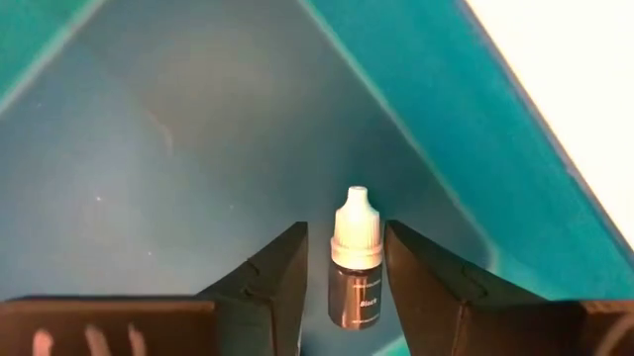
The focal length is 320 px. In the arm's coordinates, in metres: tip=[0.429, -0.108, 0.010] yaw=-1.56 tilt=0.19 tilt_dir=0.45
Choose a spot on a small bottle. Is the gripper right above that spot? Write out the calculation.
Small bottle: at (355, 271)
Spot straight below the gripper: (349, 236)
Offset right in the image ≈ 0.002 m
Offset up in the image ≈ -0.008 m
Image right, in the arm's axes = (cos(yaw), sin(yaw)) = (cos(-1.56), sin(-1.56)) = (0.011, -1.000)
Image up, in the arm's axes = (-sin(yaw), cos(yaw)) = (1.000, 0.011)
Move = offset right · image right + offset up · image up = 0.002 · (0.011, -1.000) + (-0.008) · (1.000, 0.011) = (-0.008, -0.002) m
New position = tip + move = (0.429, -0.108) + (-0.008, -0.002) = (0.421, -0.110) m
Length of the move = √((-0.008)² + (-0.002)²) = 0.008 m
Lined up (within 0.02 m)? 0.008 < 0.02, so yes
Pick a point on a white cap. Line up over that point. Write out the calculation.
White cap: at (355, 241)
Spot straight below the gripper: (349, 236)
Offset right in the image ≈ 0.002 m
Offset up in the image ≈ 0.002 m
Image right, in the arm's axes = (cos(yaw), sin(yaw)) = (cos(-1.56), sin(-1.56)) = (0.011, -1.000)
Image up, in the arm's axes = (-sin(yaw), cos(yaw)) = (1.000, 0.011)
Move = offset right · image right + offset up · image up = 0.002 · (0.011, -1.000) + 0.002 · (1.000, 0.011) = (0.002, -0.002) m
New position = tip + move = (0.429, -0.108) + (0.002, -0.002) = (0.431, -0.110) m
Length of the move = √(0.002² + (-0.002)²) = 0.003 m
Lined up before the move (within 0.02 m)? 0.003 < 0.02, so yes
